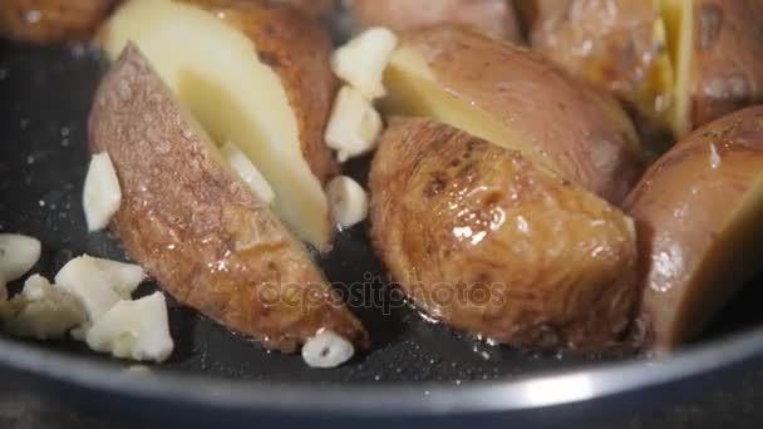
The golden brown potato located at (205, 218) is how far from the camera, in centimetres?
I'd say 30.2cm.
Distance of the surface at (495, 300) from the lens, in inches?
Somewhere near 11.6in.
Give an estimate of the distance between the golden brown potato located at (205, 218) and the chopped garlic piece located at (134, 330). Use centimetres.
Around 2.5cm, point to point.
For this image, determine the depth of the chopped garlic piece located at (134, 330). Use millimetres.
It's 301mm away.
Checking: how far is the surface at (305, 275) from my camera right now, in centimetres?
The surface at (305, 275) sits about 29.6cm away.
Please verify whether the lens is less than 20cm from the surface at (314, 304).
No
